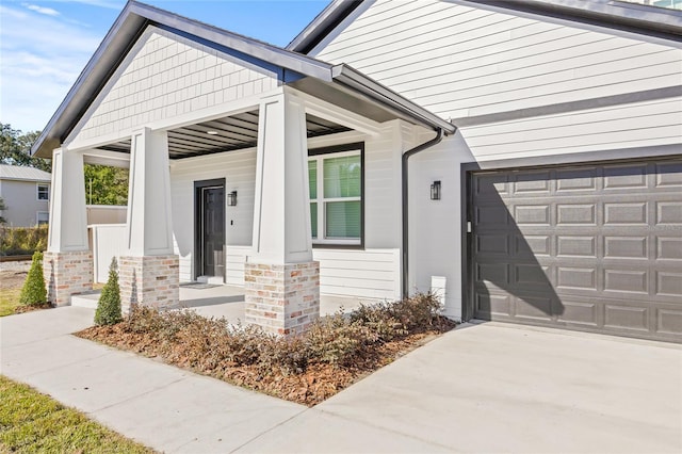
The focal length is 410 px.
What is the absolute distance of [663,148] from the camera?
199 inches

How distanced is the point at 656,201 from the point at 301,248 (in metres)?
4.50

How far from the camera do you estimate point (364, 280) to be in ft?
22.8

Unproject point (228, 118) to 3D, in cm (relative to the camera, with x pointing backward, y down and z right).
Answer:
(-647, -171, -177)

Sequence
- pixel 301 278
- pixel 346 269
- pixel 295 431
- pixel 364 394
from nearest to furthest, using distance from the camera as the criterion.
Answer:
pixel 295 431
pixel 364 394
pixel 301 278
pixel 346 269

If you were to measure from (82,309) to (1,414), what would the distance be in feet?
14.4

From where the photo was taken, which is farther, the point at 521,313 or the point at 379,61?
the point at 379,61

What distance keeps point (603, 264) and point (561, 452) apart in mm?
3546

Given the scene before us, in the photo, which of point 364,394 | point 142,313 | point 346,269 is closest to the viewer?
point 364,394

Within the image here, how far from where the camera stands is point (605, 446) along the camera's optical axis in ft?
9.34

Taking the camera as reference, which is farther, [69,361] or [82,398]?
[69,361]

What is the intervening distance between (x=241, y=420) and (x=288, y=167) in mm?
2641

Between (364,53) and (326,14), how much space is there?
3.50ft

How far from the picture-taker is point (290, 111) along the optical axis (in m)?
4.78

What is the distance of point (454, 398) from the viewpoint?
365 cm

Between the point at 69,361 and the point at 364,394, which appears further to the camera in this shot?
the point at 69,361

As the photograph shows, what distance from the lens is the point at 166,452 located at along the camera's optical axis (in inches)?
112

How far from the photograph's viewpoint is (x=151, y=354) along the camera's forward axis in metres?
4.99

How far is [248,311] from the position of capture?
484 cm

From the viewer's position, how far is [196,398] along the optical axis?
374 cm

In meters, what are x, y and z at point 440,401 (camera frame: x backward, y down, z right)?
(-3.59, 1.52, 0.87)

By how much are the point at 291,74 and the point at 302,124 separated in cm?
57

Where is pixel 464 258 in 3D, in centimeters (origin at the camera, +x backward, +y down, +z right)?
(-640, 49, 192)
